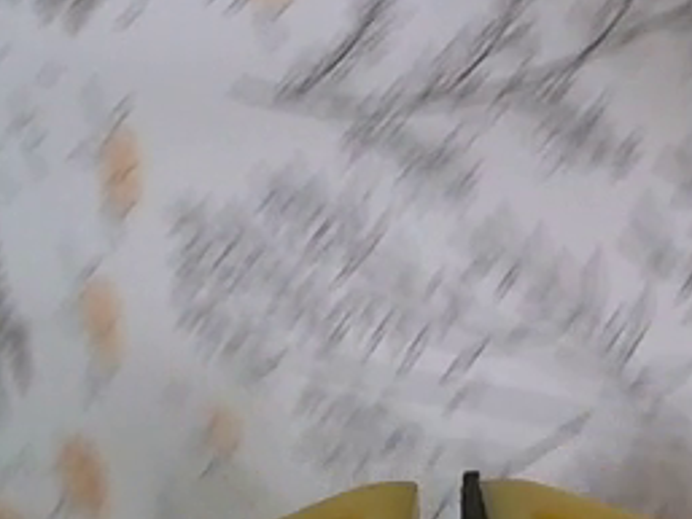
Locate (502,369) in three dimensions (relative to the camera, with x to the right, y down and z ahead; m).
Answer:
(0.023, 0.016, 0.155)

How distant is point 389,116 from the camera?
0.16 m

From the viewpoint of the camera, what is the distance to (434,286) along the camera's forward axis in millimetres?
161

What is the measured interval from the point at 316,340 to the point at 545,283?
0.166ft

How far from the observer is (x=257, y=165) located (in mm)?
183

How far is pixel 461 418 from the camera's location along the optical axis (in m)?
0.16

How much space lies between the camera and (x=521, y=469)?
0.516 ft

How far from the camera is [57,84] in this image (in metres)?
0.22

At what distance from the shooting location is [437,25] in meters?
0.15

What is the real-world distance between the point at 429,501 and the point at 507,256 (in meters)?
0.05

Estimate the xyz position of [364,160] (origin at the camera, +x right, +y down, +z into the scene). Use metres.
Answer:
(0.003, -0.016, 0.165)

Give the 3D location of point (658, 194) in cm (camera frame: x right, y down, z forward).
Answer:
(3.9, -0.8, 13.0)

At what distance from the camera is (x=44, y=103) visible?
22.8 centimetres

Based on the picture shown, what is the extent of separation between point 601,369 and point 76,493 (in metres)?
0.15

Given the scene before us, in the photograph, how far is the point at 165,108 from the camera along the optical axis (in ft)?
0.65

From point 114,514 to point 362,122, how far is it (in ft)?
0.41
